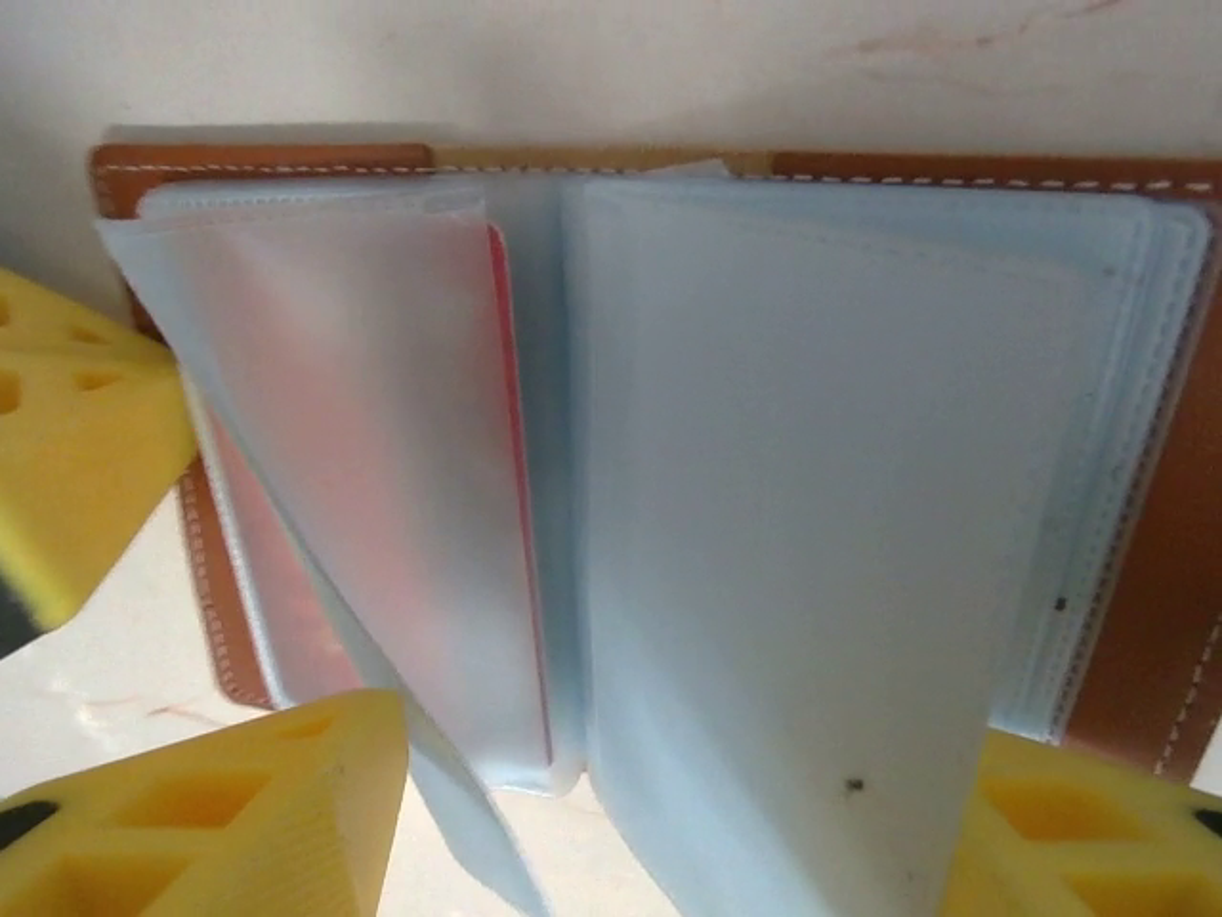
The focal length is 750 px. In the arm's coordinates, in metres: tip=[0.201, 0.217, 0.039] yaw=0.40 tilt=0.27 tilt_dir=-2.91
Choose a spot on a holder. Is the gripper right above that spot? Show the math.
Holder: at (1146, 631)
Spot straight below the gripper: (633, 686)
Error right in the picture ≈ 0.064 m
Error up in the picture ≈ 0.009 m
Picture right, in the arm's axes = (cos(yaw), sin(yaw)) = (cos(0.40), sin(0.40)) = (0.921, 0.389)
Picture up, in the arm's axes = (-sin(yaw), cos(yaw)) = (-0.389, 0.921)
Move = error right * picture right + error up * picture up = 0.064 * (0.921, 0.389) + 0.009 * (-0.389, 0.921) = (0.055, 0.033) m
Target = tip + move = (0.201, 0.217) + (0.055, 0.033) = (0.256, 0.250) m
Distance to move = sqrt(0.055^2 + 0.033^2) = 0.064 m
Lined up (within 0.02 m)? 0.064 >= 0.02, so no
